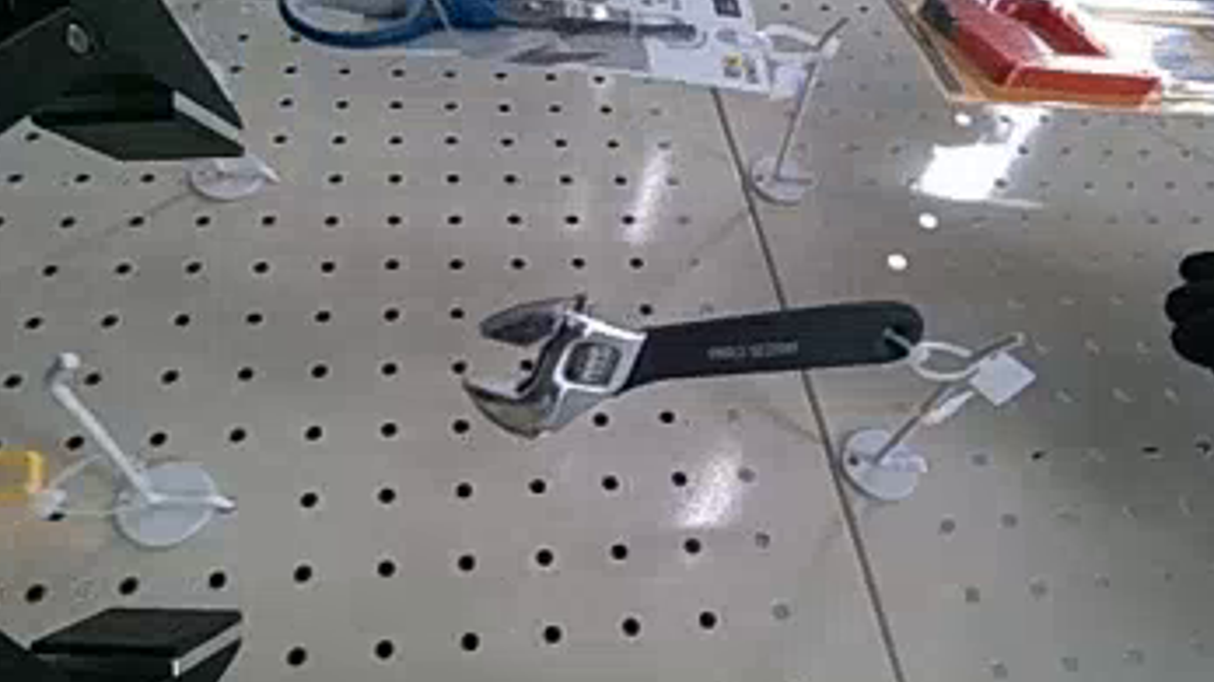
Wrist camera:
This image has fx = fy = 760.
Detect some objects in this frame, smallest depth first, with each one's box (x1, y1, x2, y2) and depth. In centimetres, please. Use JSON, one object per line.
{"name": "white pegboard hook", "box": [35, 353, 234, 549], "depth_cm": 27.1}
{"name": "white pegboard hook", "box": [840, 332, 1036, 500], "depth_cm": 32.0}
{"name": "white pegboard hook", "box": [189, 154, 280, 203], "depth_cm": 36.1}
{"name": "white pegboard hook", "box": [749, 17, 850, 203], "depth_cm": 41.1}

